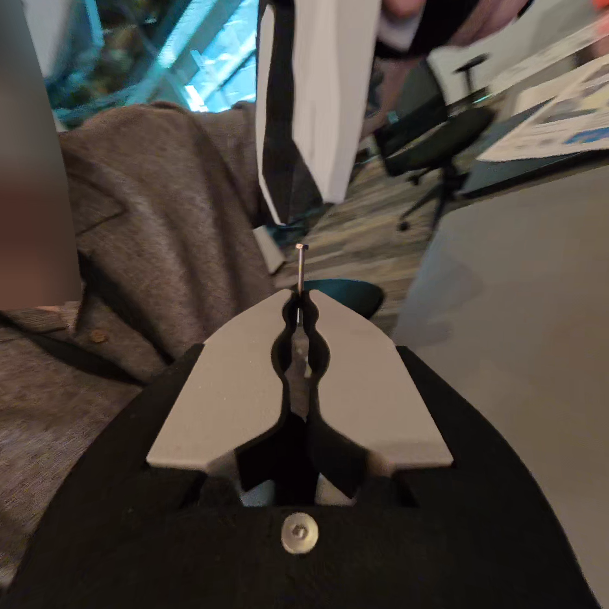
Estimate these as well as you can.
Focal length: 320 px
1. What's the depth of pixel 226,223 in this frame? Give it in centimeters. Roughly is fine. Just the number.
36
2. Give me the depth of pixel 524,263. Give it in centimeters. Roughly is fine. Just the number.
35
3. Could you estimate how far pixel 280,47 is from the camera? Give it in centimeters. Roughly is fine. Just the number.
14
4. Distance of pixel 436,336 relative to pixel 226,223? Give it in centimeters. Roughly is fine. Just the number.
26
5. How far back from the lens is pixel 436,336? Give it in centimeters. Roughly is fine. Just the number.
33
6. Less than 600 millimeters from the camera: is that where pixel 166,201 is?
Yes
